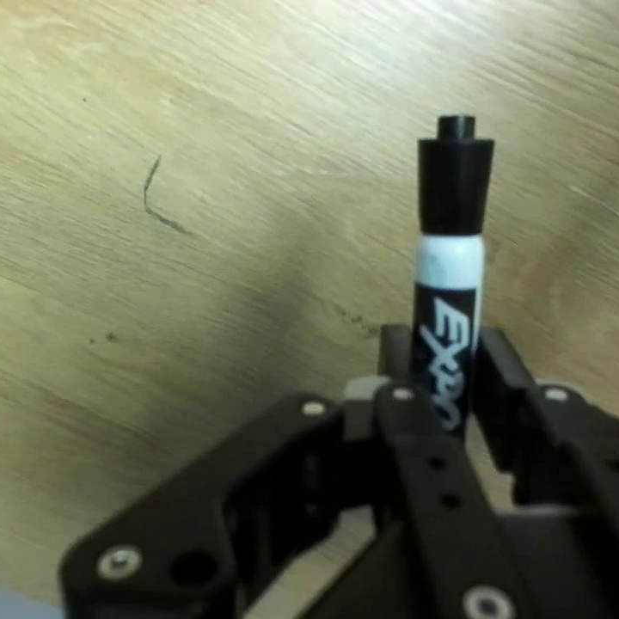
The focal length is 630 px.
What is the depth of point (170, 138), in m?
0.30
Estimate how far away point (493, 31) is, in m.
0.28
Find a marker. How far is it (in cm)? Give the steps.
Position in the image: (454, 189)
Opposite edges: (416, 273), (482, 278)
Size in the image = √((482 - 416)² + (278 - 273)²) = 66 px
Actual size ≈ 1.6 cm
Distance = focal length · actual size / size in the image = 630 · 1.6 / 66 = 15.3 cm
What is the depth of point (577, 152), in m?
0.30
